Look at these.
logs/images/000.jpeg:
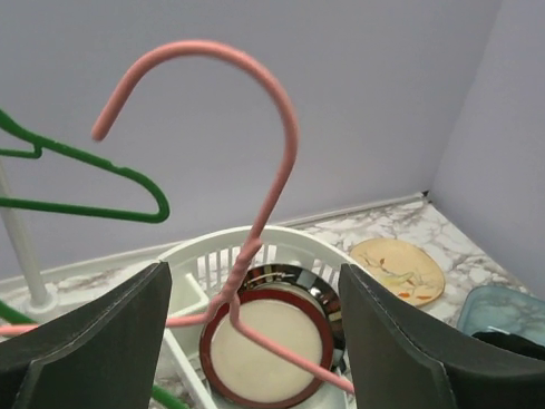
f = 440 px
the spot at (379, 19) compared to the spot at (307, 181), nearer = The spot at (379, 19)
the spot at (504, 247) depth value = 1.04 m
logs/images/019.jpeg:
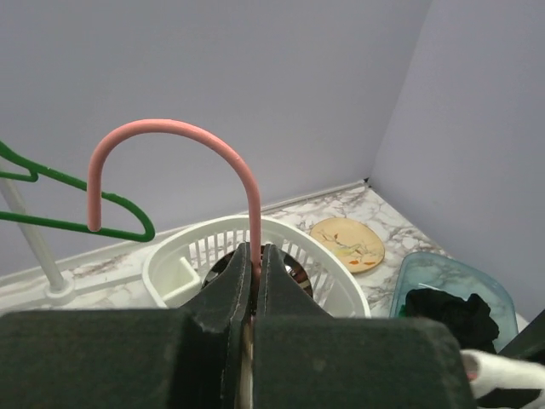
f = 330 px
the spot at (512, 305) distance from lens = 0.73 m
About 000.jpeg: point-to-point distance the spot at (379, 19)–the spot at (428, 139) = 0.37 m
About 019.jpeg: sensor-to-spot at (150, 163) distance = 0.76 m
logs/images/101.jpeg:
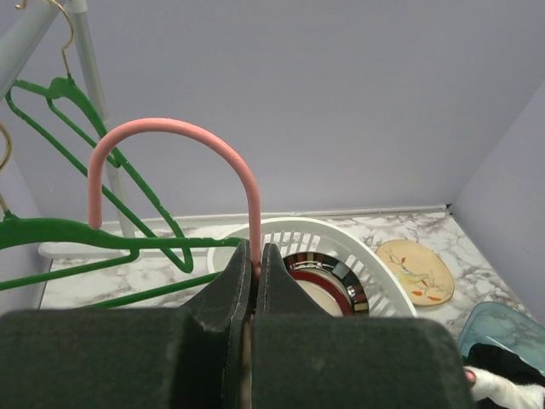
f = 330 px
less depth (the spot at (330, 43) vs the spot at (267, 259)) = The spot at (267, 259)
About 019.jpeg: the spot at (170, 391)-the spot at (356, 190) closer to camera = The spot at (170, 391)
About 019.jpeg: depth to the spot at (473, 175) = 0.88 m
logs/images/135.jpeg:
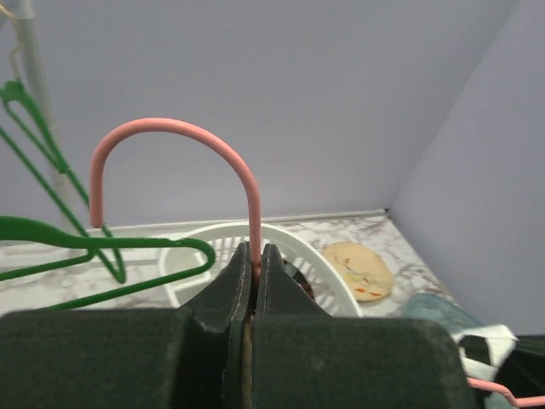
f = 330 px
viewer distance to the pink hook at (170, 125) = 0.10 m
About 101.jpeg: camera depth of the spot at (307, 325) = 0.03 m
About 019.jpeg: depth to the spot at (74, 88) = 0.59 m
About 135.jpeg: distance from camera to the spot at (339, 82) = 0.78 m
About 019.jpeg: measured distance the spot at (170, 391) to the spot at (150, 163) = 0.78 m
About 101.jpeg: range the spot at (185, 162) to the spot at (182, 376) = 0.76 m
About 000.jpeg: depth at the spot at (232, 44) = 0.75 m
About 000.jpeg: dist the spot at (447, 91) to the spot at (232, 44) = 0.55 m
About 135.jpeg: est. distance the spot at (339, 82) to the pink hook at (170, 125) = 0.76 m
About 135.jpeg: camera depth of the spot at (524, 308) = 0.83 m
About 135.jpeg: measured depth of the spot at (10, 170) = 0.67 m
